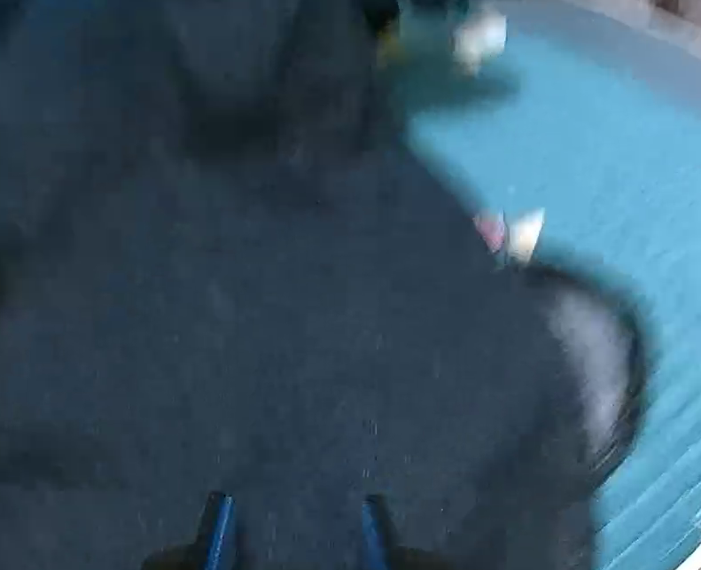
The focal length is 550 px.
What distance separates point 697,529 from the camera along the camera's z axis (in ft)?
0.76

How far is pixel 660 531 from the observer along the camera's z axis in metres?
0.23

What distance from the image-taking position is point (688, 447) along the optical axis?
0.25 metres

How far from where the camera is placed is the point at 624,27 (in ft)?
1.84

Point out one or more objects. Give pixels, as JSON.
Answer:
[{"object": "mat", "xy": [690, 194]}]
